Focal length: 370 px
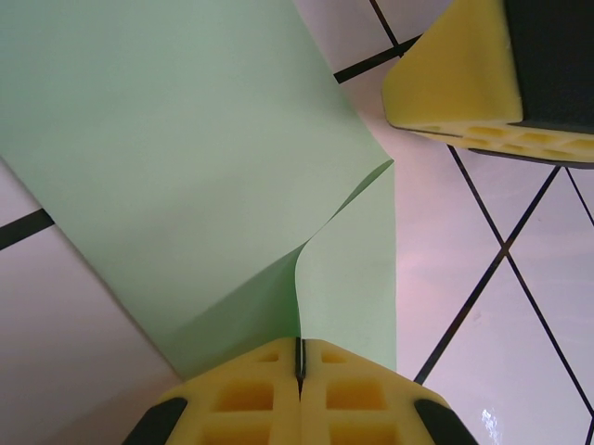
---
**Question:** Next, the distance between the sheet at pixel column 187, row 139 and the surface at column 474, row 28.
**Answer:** 7.3 centimeters.

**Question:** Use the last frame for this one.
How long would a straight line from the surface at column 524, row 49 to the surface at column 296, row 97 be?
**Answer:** 6.3 centimeters.

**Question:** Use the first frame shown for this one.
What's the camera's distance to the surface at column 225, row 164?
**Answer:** 9.9 centimeters.

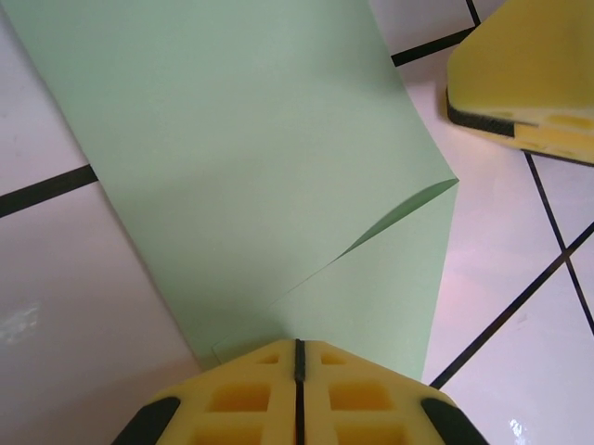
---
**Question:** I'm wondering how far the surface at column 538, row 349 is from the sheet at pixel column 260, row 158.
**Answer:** 13.2 centimeters.

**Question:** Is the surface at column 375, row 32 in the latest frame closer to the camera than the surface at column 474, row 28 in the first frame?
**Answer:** No.

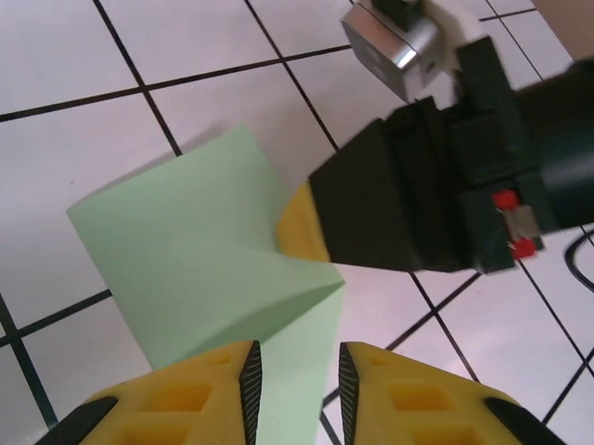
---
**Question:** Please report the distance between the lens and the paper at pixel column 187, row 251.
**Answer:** 18.9 centimeters.

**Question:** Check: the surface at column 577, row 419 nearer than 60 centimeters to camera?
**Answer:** Yes.

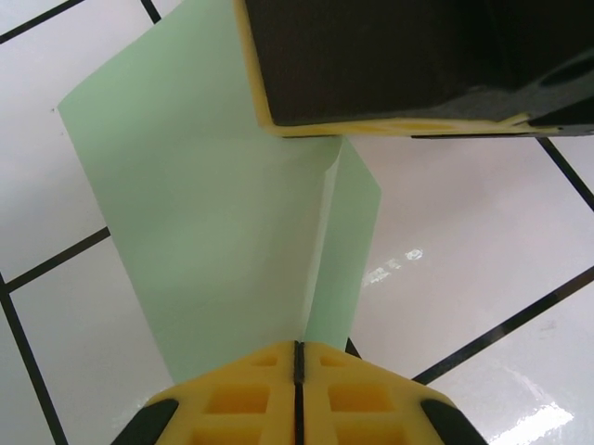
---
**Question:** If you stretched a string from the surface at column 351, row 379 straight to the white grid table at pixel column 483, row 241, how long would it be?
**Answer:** 8.2 centimeters.

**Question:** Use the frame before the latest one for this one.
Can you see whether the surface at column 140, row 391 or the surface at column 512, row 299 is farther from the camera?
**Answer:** The surface at column 512, row 299.

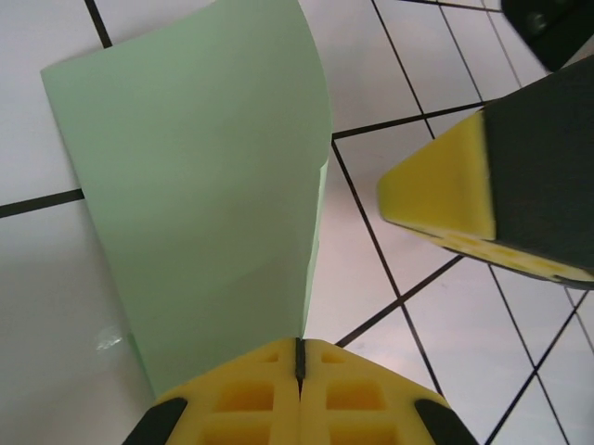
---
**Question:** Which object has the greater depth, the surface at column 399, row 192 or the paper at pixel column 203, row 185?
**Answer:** The paper at pixel column 203, row 185.

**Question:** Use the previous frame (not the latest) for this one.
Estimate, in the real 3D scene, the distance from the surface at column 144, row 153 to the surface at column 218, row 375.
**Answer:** 10.0 centimeters.

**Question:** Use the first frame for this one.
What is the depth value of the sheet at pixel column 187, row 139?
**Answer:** 9.5 centimeters.

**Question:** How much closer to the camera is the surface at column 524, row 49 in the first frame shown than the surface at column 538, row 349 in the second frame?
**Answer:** 6.6 centimeters.

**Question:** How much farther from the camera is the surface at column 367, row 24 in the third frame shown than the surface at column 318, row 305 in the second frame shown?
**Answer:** 4.9 centimeters.

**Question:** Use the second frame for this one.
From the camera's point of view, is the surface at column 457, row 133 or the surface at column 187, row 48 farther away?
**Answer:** The surface at column 457, row 133.

